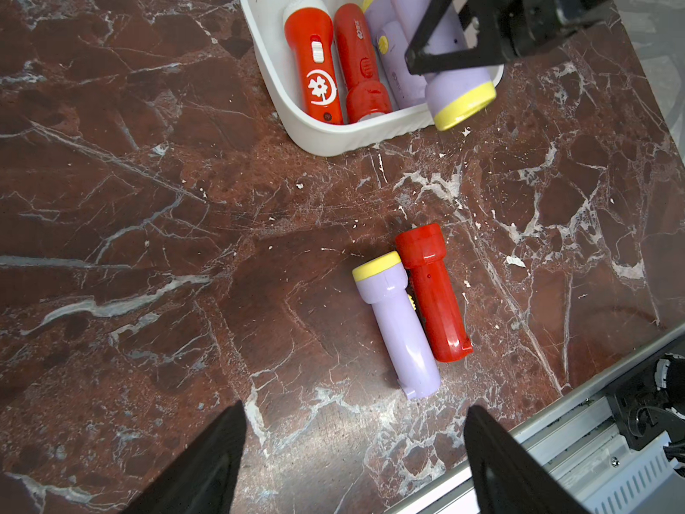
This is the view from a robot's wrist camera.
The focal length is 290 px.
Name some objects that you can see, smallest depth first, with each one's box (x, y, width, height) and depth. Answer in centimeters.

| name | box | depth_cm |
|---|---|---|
| red flashlight | [395, 223, 78, 139] | 26.6 |
| red flashlight | [284, 0, 59, 124] | 26.8 |
| red flashlight | [333, 3, 59, 120] | 27.2 |
| white plastic bin | [241, 0, 262, 156] | 29.8 |

